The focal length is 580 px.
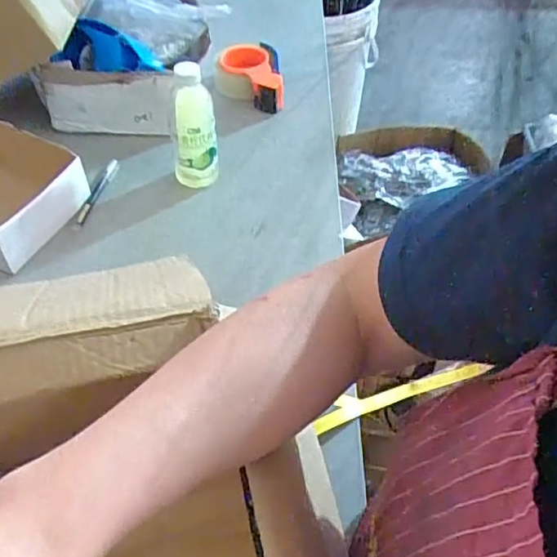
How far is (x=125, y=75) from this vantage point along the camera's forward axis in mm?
829

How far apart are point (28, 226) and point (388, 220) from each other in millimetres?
840

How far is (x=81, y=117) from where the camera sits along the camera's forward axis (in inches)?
34.40

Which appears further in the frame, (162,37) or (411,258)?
(162,37)

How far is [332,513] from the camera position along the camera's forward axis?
1.600 ft

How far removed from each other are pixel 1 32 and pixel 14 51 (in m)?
0.036

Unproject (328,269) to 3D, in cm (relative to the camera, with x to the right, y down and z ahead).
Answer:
(3.1, -0.5, 36.0)

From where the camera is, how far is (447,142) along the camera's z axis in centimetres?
160.4

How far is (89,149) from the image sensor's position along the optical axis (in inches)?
35.83

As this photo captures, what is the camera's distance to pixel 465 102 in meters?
2.540

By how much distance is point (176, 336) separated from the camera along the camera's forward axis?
0.416 m

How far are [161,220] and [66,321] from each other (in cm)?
36.9

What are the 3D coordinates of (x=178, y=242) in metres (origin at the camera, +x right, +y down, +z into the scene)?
(-0.129, -0.046, 0.750)

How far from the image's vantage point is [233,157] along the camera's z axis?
2.841 feet

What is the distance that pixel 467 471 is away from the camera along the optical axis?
0.826 ft

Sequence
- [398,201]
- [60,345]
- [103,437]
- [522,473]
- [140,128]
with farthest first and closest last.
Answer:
[398,201] → [140,128] → [60,345] → [103,437] → [522,473]

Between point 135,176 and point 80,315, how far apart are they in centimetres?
45.0

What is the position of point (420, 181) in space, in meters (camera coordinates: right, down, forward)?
(0.326, -0.222, 1.332)

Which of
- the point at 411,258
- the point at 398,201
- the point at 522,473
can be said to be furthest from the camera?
the point at 398,201

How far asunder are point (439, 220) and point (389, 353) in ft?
0.273

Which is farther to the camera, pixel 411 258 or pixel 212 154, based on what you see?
pixel 212 154

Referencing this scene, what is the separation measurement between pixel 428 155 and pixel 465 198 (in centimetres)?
117.3
